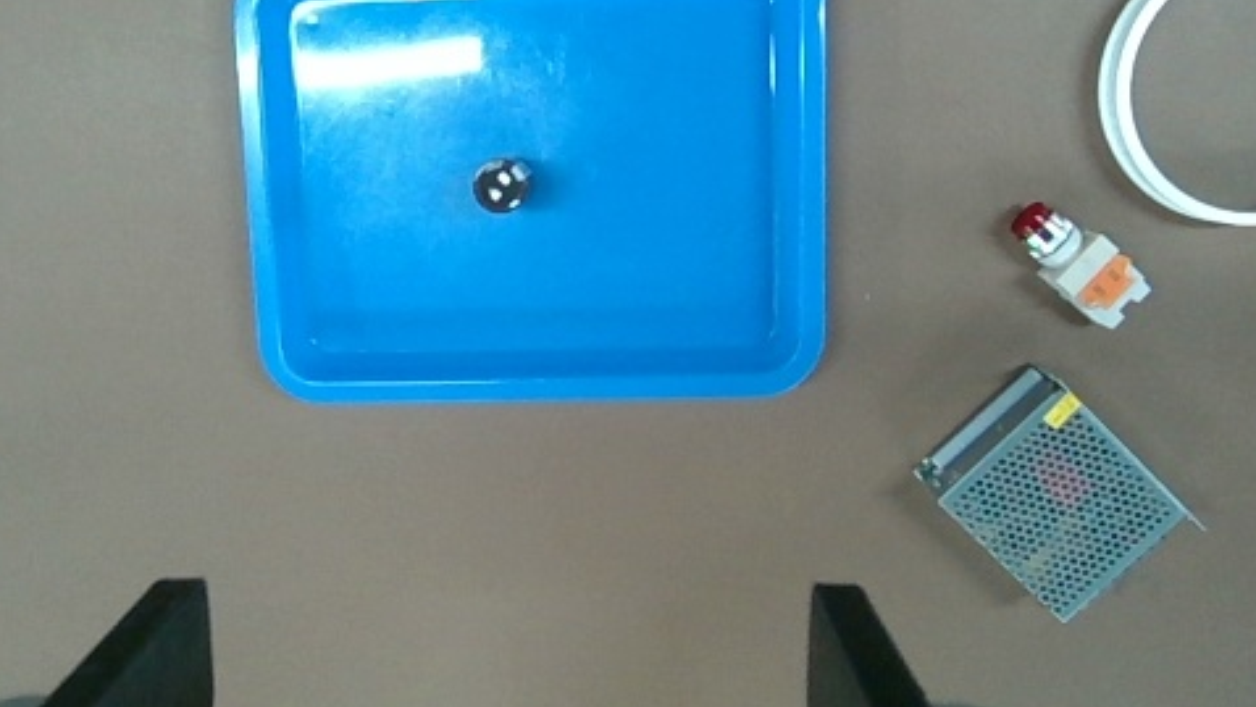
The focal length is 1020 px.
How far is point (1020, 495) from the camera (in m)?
0.587
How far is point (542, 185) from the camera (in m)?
0.614
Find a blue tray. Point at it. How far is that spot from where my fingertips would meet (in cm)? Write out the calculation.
Where the fingertips would meet: pixel (509, 640), depth ≈ 16.4 cm
Blue tray: pixel (631, 67), depth ≈ 60.2 cm
Forward = object depth − fingertip depth = 60.2 − 16.4 = 43.8 cm
Right of the fingertips ≈ 4.5 cm
Down from the fingertips ≈ -17.4 cm
Distance = √(forward² + right² + down²) = √(43.8² + 4.5² + (-17.4)²) = 47.3 cm
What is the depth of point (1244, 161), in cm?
59.3
